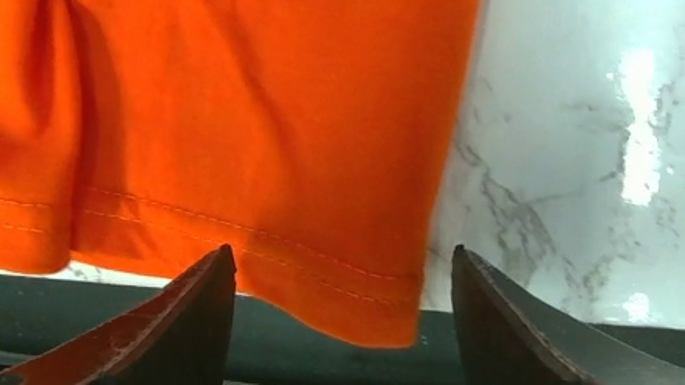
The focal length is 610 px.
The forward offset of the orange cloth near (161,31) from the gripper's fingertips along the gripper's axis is 54 mm.
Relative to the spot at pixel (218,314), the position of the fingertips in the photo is higher.
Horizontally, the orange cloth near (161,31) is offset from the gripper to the left.
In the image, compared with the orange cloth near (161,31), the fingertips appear lower.
